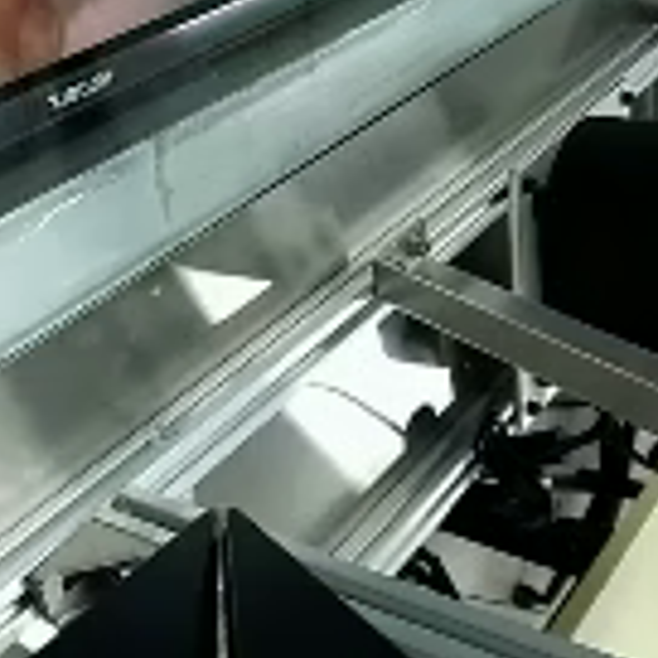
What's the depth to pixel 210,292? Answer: 423 millimeters
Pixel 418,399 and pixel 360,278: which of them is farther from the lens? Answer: pixel 418,399
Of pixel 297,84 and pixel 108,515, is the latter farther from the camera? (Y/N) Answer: N
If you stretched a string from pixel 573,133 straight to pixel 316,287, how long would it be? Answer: 205 millimeters
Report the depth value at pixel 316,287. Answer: 479 millimeters
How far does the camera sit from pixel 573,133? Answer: 615 millimeters
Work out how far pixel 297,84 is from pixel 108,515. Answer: 181 millimeters
